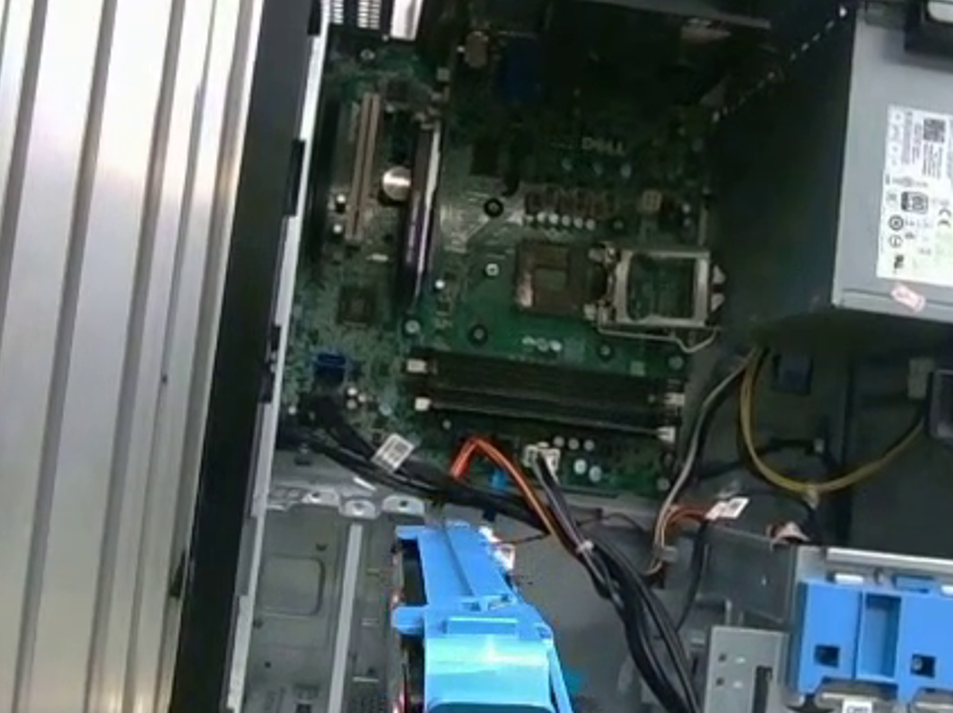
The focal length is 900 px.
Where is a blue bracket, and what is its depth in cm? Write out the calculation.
Pixel: (904, 635)
Endpoints: (885, 687), (895, 580)
Apparent size = √((895 - 885)² + (687 - 580)²) = 107 px
Actual size ≈ 4.4 cm
Distance = focal length × actual size / apparent size = 900 × 4.4 / 107 = 37.0 cm
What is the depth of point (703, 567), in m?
0.45
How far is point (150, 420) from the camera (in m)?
0.52
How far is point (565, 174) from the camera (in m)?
0.53
